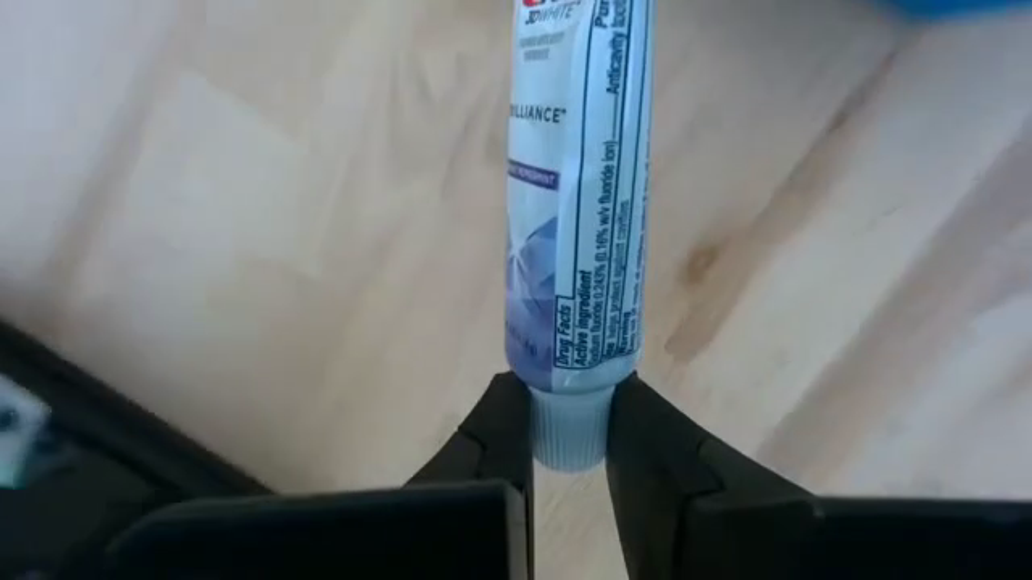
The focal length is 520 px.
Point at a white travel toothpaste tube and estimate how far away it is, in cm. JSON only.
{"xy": [582, 39], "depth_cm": 7.2}
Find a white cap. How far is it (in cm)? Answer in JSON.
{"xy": [568, 413], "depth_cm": 8.6}
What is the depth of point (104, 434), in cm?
16.9
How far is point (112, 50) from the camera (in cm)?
17.4
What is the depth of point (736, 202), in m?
0.164
